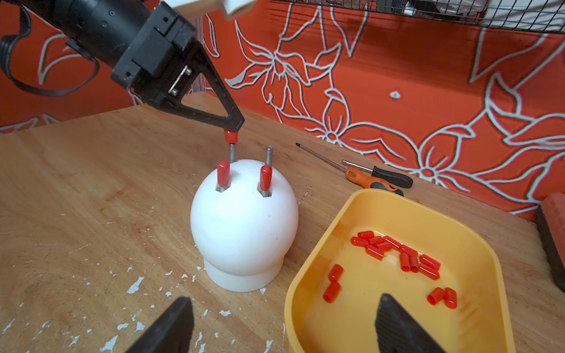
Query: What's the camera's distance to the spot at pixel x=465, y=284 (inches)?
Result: That's 11.3 inches.
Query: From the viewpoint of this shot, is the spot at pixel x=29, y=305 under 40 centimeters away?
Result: Yes.
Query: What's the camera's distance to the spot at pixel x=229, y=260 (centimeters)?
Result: 24.0 centimeters or so.
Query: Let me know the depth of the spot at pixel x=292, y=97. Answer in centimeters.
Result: 66.4 centimeters from the camera.
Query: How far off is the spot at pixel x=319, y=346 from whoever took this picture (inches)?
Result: Roughly 9.4 inches.
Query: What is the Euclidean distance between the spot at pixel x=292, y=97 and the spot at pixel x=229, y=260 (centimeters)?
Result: It comes to 51.3 centimeters.
